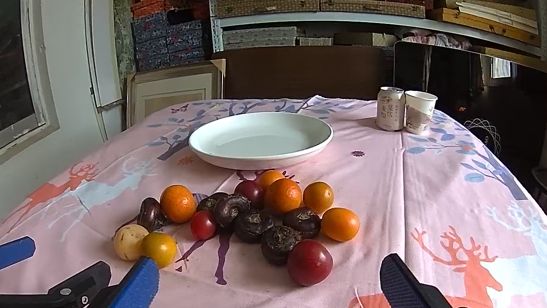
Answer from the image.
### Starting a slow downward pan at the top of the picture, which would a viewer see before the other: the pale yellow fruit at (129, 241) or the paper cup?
the paper cup

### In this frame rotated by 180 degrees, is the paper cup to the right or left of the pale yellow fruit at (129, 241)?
left

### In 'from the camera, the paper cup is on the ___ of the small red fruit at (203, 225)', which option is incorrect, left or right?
left

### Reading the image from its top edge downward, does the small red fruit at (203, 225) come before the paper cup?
no

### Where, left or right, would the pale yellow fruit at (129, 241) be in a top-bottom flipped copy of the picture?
left

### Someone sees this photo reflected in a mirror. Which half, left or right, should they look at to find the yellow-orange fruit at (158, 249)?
right

